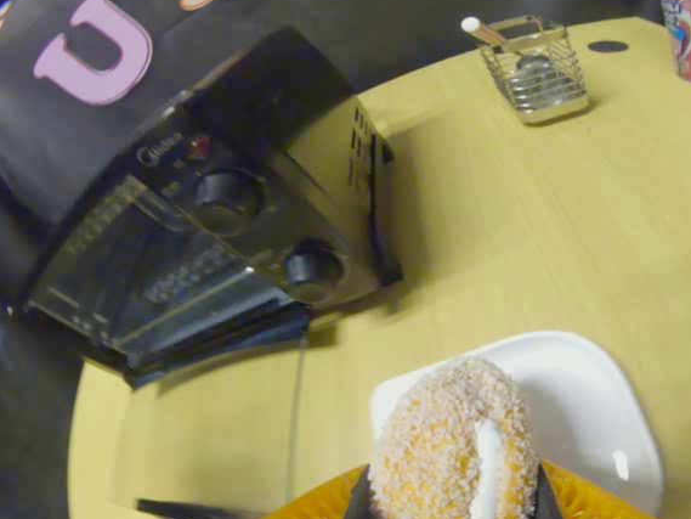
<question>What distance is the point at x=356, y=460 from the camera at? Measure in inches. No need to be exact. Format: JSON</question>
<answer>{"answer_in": 8}</answer>
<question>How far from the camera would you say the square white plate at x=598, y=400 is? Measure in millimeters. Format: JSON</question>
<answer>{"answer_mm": 154}</answer>
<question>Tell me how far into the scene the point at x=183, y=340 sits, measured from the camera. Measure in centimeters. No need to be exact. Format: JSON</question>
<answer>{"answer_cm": 33}</answer>
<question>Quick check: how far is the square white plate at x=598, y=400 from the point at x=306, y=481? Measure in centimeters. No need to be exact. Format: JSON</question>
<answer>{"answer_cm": 19}</answer>
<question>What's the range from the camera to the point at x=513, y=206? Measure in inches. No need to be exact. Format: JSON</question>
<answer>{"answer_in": 11}</answer>
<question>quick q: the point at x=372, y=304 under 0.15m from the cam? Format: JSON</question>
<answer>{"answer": false}</answer>
